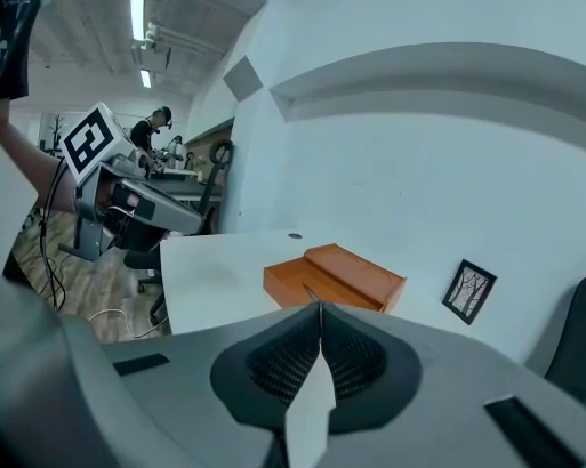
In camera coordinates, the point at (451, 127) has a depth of 34.5 cm.
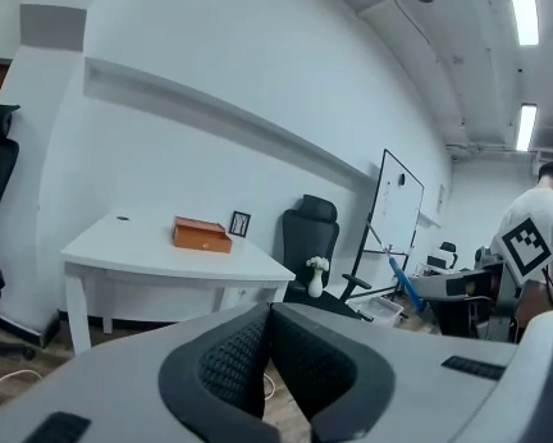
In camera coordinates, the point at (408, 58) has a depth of 174.3 cm.
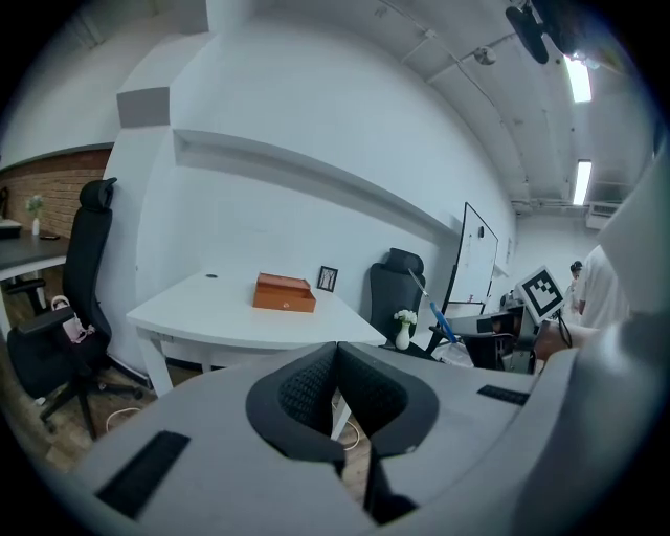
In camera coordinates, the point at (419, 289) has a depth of 128.1 cm.
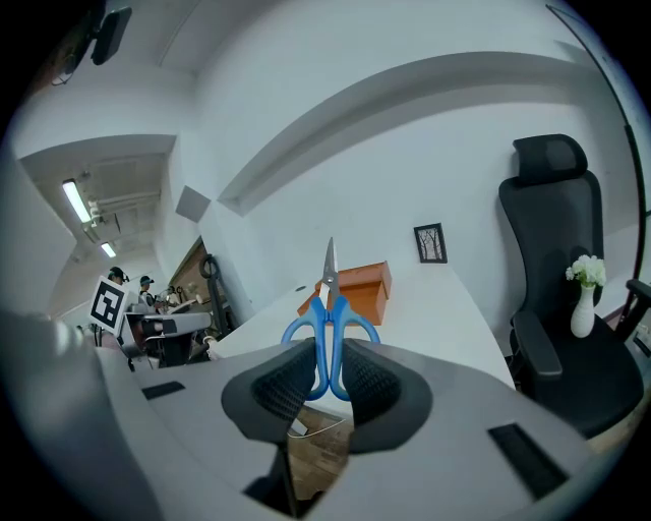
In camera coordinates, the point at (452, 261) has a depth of 57.2 cm.
